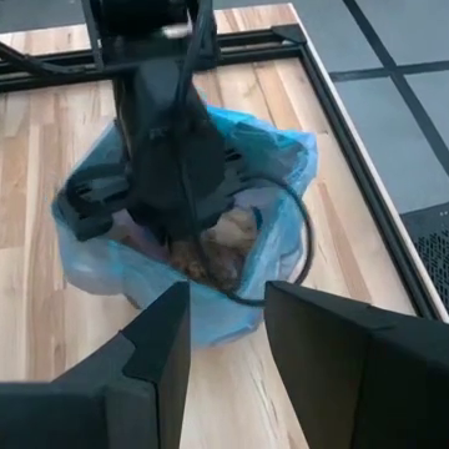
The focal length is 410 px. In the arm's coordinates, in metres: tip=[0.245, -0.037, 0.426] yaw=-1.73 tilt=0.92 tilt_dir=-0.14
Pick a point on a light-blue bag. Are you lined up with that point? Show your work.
Light-blue bag: pixel (105, 267)
Going straight down, the gripper lands at: (208, 438)
Error right in the image ≈ -0.091 m
Error up in the image ≈ 0.118 m
Image right, in the arm's axes = (cos(yaw), sin(yaw)) = (cos(-1.73), sin(-1.73)) = (-0.159, -0.987)
Image up, in the arm's axes = (-sin(yaw), cos(yaw)) = (0.987, -0.159)
Move = error right * image right + error up * image up = -0.091 * (-0.159, -0.987) + 0.118 * (0.987, -0.159) = (0.131, 0.071) m
Goal = tip + move = (0.245, -0.037) + (0.131, 0.071) = (0.376, 0.034) m
Length of the move = sqrt(0.131^2 + 0.071^2) = 0.149 m
Lined up (within 0.02 m)? 0.149 >= 0.02, so no
